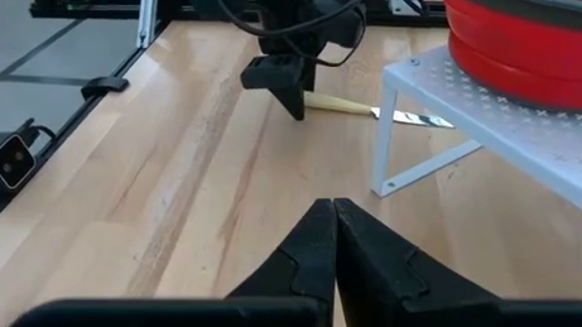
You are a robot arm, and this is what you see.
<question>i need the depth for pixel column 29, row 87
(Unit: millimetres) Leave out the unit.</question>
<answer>2190</answer>
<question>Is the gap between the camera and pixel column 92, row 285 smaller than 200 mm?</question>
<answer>No.</answer>
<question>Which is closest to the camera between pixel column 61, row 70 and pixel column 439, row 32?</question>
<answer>pixel column 439, row 32</answer>
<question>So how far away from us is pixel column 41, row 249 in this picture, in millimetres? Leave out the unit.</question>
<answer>360</answer>
